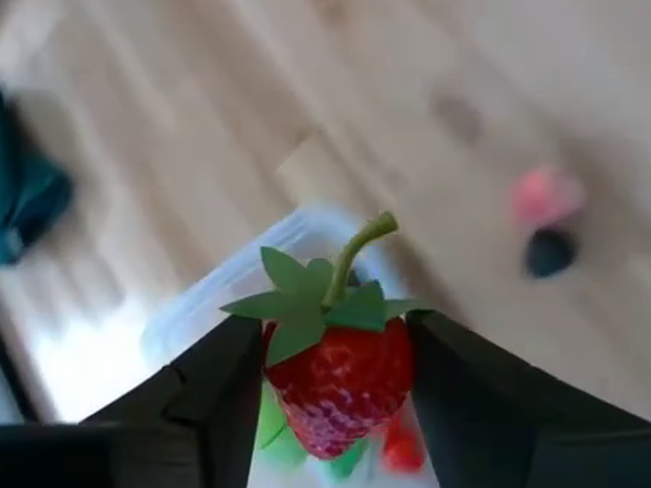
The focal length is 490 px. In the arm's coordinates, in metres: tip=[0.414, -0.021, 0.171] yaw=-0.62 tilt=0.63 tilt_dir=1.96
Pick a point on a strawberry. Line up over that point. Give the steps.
Strawberry: at (337, 376)
Where the gripper would land: (343, 329)
Error right in the picture ≈ 0.008 m
Error up in the picture ≈ -0.006 m
Picture right, in the arm's axes = (cos(yaw), sin(yaw)) = (cos(-0.62), sin(-0.62)) = (0.814, -0.581)
Picture up, in the arm's axes = (-sin(yaw), cos(yaw)) = (0.581, 0.814)
Move = error right * picture right + error up * picture up = 0.008 * (0.814, -0.581) + (-0.006) * (0.581, 0.814) = (0.003, -0.010) m
Goal = tip + move = (0.414, -0.021) + (0.003, -0.010) = (0.417, -0.031) m
Distance to move = sqrt(0.003^2 + (-0.010)^2) = 0.010 m
Lined up before moving (within 0.02 m)? 0.010 < 0.02, so yes
